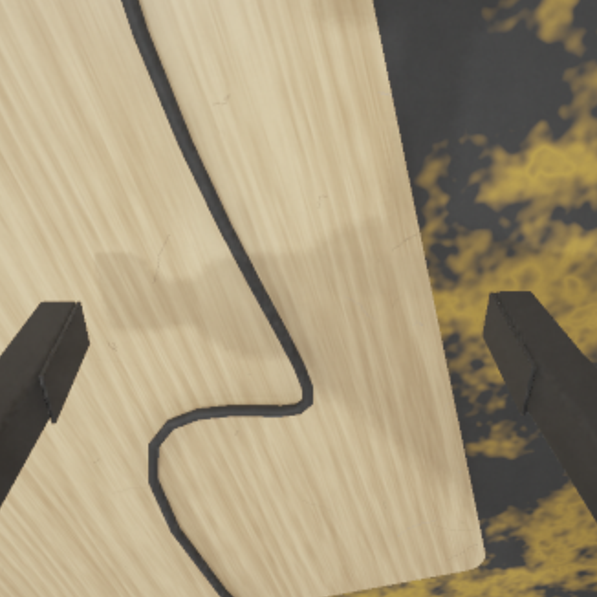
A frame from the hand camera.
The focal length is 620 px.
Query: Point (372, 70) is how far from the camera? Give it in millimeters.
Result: Point (372, 70) lies at roughly 137mm from the camera.
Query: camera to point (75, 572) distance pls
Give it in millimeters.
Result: The range from the camera to point (75, 572) is 234mm.
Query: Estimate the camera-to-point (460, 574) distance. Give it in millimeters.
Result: The z-distance from the camera to point (460, 574) is 246mm.
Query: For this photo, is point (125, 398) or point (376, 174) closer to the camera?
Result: Checking point (125, 398) against point (376, 174), the one with less depth is point (376, 174).
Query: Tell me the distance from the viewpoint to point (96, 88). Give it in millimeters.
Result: The distance between the lens and point (96, 88) is 136mm.
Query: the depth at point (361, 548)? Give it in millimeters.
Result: The camera sees point (361, 548) at a depth of 233mm.
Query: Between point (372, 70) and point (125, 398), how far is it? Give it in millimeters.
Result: The estimated distance from point (372, 70) to point (125, 398) is 118mm.
